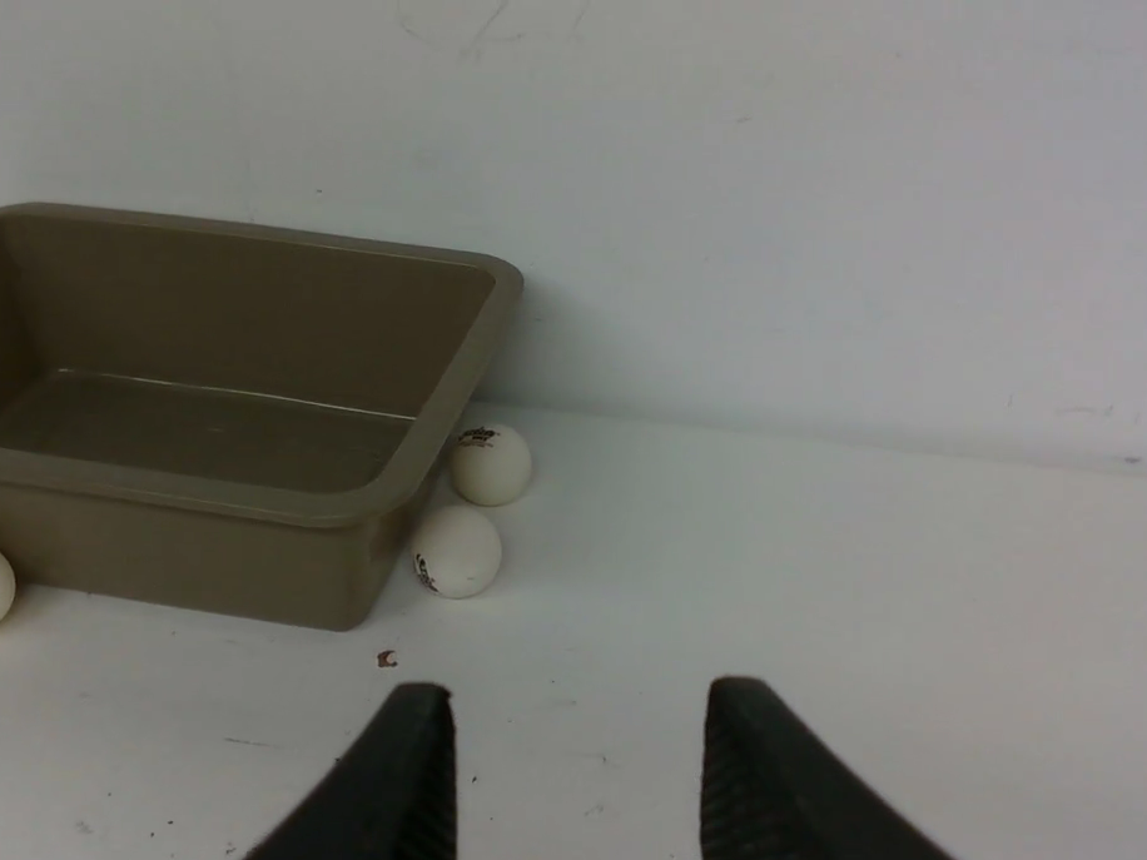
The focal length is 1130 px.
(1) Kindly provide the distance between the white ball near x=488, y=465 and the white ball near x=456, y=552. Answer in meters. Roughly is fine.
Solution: Measured in 3D, the distance from the white ball near x=488, y=465 to the white ball near x=456, y=552 is 0.07 metres.
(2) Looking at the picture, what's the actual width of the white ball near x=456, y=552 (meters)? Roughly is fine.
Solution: From the image, the width of the white ball near x=456, y=552 is estimated at 0.04 metres.
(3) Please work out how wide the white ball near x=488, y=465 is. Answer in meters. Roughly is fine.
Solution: The white ball near x=488, y=465 is roughly 0.04 metres across.
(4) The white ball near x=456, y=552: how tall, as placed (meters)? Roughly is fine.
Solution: The white ball near x=456, y=552 rises 0.04 metres from the table.
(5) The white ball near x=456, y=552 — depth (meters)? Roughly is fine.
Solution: The white ball near x=456, y=552 lies at roughly 0.50 metres from the camera.
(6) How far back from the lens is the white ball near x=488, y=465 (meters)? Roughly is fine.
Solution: The white ball near x=488, y=465 appears at a camera distance of 0.55 metres.
